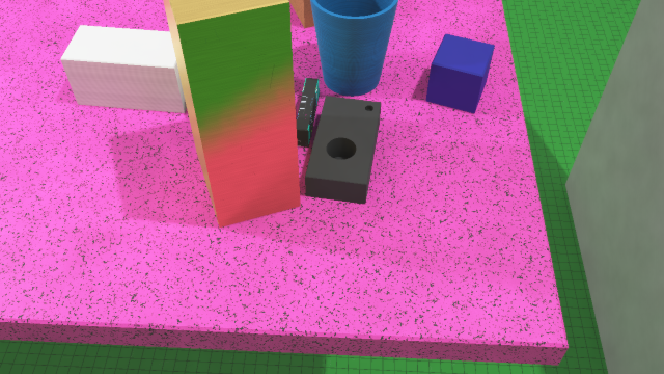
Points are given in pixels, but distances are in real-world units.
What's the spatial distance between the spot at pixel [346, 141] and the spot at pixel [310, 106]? 0.049 metres.
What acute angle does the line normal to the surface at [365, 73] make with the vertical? 83 deg.
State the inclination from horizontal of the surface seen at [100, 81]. 90 deg.
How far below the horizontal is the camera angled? 50 deg.
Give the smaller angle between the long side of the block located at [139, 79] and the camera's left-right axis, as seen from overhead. 6 deg.
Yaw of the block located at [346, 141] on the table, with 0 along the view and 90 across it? 9 deg.
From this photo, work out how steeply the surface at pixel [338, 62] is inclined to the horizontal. 83 deg.
